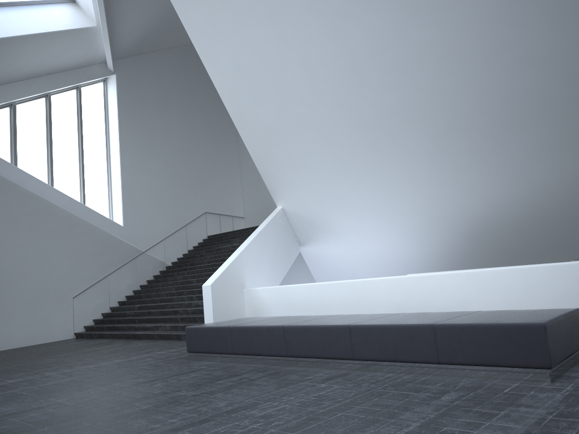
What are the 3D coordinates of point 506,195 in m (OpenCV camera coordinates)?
(4.84, -0.47, 11.15)

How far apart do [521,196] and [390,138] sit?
3127 mm

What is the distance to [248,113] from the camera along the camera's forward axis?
45.3 feet

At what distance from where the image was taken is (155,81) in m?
21.2

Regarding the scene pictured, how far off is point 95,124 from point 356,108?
37.4 feet

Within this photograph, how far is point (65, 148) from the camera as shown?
1728cm

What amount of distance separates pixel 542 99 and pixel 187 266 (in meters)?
13.9

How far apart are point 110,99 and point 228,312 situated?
11101 millimetres

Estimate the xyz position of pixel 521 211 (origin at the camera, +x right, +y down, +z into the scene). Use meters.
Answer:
(5.22, -0.13, 11.30)

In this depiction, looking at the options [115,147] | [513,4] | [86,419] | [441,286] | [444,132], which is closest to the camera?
[86,419]

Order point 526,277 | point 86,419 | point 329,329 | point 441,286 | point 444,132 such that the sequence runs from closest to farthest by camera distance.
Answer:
point 86,419 → point 329,329 → point 526,277 → point 441,286 → point 444,132

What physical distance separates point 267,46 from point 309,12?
1634 mm

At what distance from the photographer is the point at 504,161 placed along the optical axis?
1040 centimetres

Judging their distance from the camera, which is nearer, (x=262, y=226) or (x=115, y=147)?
(x=262, y=226)

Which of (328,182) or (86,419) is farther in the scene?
(328,182)

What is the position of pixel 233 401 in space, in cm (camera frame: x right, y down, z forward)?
(-58, 192, 521)

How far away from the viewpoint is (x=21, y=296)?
1443 cm

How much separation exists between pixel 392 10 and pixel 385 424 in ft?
24.3

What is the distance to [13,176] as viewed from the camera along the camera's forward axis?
1475 cm

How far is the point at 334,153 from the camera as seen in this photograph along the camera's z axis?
13.2 m

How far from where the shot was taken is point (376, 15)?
30.3ft

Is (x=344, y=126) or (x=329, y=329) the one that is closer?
(x=329, y=329)

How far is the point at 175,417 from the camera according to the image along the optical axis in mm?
4770
